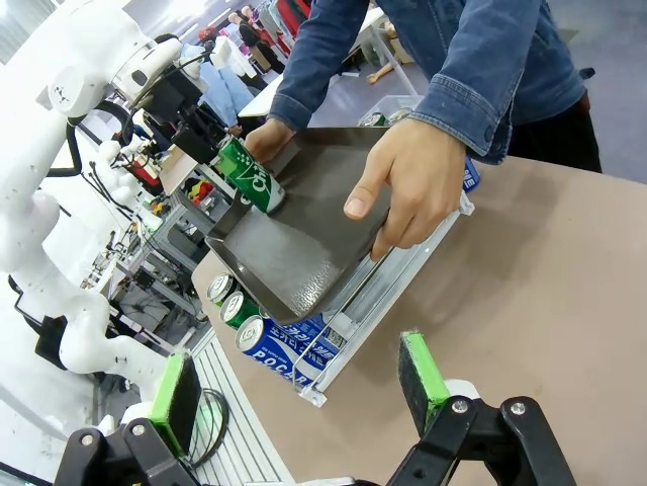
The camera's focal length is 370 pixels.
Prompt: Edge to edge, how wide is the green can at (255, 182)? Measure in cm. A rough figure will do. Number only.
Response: 5

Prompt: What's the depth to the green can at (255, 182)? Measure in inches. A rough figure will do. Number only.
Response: 22

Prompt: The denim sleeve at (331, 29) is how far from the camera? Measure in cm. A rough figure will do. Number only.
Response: 61

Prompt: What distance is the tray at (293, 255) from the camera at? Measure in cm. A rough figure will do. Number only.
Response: 50

